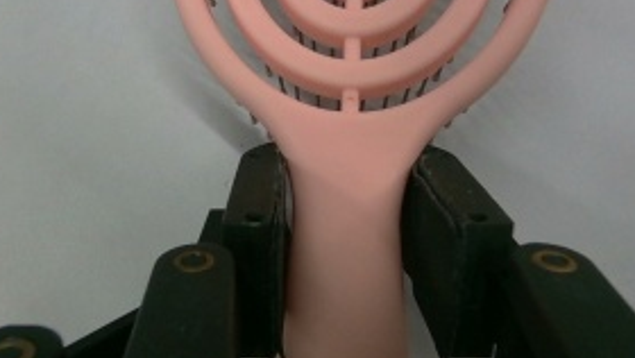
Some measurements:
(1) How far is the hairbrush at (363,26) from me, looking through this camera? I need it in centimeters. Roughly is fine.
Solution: 8 cm
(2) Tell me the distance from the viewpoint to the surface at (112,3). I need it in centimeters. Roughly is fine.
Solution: 12 cm
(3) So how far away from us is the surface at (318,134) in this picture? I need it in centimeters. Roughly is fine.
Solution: 8 cm
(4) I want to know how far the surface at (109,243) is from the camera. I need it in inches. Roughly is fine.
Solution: 4 in
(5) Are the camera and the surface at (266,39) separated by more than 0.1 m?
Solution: no
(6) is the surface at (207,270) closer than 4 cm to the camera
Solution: no
